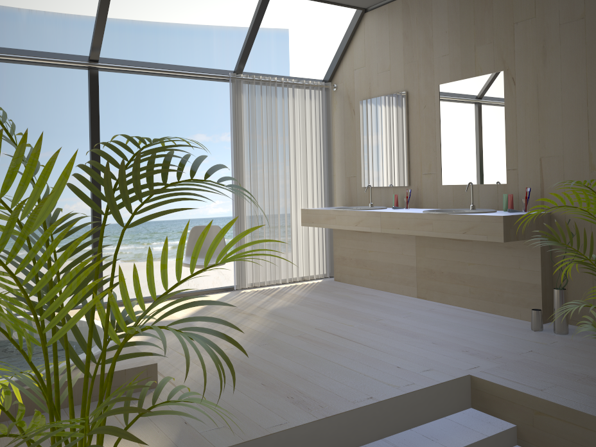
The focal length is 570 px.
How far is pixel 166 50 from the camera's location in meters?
15.1

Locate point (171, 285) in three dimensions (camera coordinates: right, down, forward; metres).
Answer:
(-3.41, 1.66, 15.51)

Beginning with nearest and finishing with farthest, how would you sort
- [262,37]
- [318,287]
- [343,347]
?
[343,347]
[318,287]
[262,37]

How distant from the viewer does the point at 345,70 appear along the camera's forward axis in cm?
586

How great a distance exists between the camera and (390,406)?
107 inches

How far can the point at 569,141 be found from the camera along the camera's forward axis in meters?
3.88

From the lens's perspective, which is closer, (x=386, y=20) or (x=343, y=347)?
(x=343, y=347)

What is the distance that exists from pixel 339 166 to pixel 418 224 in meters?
1.83

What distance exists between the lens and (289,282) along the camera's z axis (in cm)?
594

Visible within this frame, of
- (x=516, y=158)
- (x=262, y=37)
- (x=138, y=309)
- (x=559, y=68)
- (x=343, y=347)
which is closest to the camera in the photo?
(x=343, y=347)

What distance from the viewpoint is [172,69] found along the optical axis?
202 inches

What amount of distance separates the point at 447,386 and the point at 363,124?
3264 millimetres

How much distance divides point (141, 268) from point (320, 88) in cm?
1056

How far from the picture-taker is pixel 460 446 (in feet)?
8.54

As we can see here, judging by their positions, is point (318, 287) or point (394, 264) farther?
point (318, 287)

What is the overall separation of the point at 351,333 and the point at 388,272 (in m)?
1.50

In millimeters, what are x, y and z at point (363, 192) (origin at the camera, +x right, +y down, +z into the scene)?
(666, -310, 5746)

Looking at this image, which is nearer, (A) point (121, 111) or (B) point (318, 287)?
(B) point (318, 287)

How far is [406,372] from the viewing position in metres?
3.08

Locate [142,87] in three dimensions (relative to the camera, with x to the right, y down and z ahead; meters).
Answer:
(-4.14, -3.64, 14.94)

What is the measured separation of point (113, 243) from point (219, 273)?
2.95m

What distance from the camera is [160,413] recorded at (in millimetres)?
1289

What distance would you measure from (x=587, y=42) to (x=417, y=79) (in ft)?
5.16
